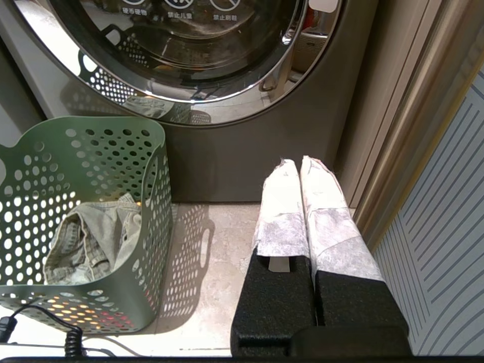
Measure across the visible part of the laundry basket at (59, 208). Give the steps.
Physical size: about 38.1 cm
Opposite edges: (59, 118), (59, 316)
Size in pixels = 316 - 118 = 198 px
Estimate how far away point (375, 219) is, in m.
0.428
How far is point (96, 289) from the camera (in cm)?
48.6
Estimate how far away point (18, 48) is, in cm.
56.8
